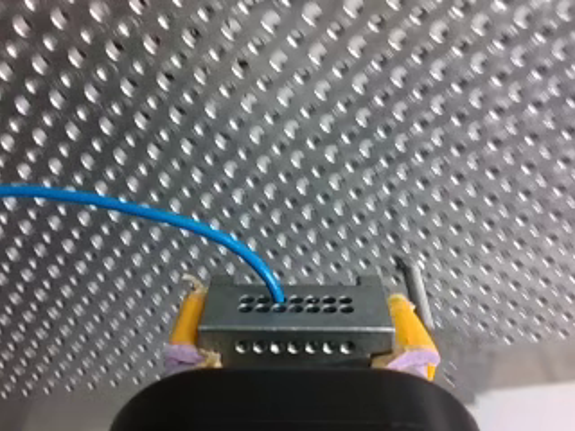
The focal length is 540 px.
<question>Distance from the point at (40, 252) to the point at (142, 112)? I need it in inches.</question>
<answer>5.4 in</answer>
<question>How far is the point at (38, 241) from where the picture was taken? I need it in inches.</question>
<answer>14.1 in</answer>
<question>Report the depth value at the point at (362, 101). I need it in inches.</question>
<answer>11.6 in</answer>
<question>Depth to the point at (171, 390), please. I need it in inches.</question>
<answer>3.1 in</answer>
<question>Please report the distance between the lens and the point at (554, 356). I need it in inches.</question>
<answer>16.8 in</answer>
